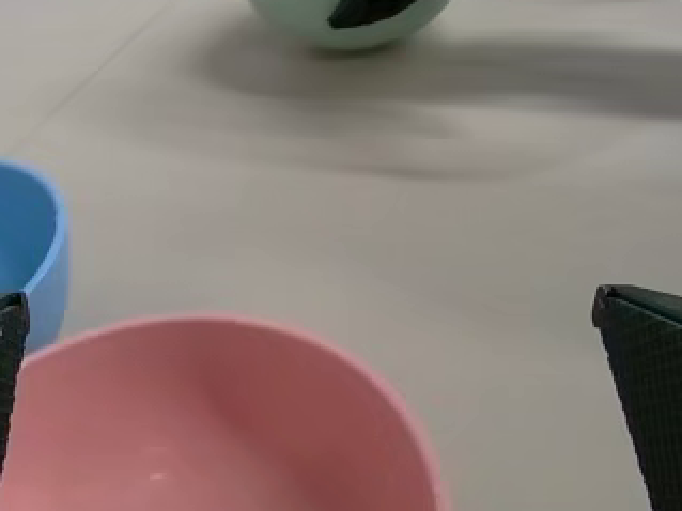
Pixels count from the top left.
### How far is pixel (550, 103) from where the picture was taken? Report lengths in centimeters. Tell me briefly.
From the lens, pixel (550, 103) is about 41.6 cm away.

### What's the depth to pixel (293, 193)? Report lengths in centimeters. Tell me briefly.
Pixel (293, 193) sits 38.0 cm from the camera.

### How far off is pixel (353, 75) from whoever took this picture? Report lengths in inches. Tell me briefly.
From the viewpoint of this photo, pixel (353, 75) is 18.2 in away.

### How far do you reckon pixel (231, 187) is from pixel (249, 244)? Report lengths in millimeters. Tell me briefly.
As the crow flies, pixel (231, 187) to pixel (249, 244) is 48 mm.

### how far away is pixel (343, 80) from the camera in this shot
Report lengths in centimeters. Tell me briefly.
Measured from the camera, pixel (343, 80) is 45.9 cm away.

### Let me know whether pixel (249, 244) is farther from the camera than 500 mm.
nope

